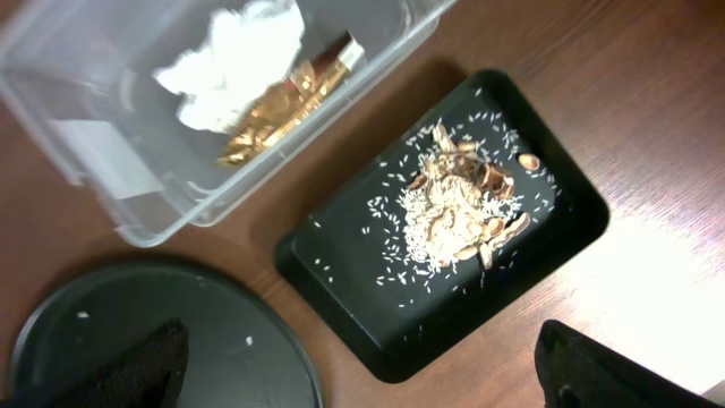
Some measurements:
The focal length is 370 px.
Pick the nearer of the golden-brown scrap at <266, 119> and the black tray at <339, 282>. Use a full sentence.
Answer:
Between the golden-brown scrap at <266, 119> and the black tray at <339, 282>, the lens is nearest to the golden-brown scrap.
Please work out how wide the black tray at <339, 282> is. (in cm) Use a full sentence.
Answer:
The width of the black tray at <339, 282> is 19.0 centimeters.
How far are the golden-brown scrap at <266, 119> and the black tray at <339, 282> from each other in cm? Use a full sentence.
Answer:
The real-world distance between the golden-brown scrap at <266, 119> and the black tray at <339, 282> is approximately 18.2 centimeters.
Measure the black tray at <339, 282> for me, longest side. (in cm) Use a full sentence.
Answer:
The estimated length of the black tray at <339, 282> is 27.8 centimeters.
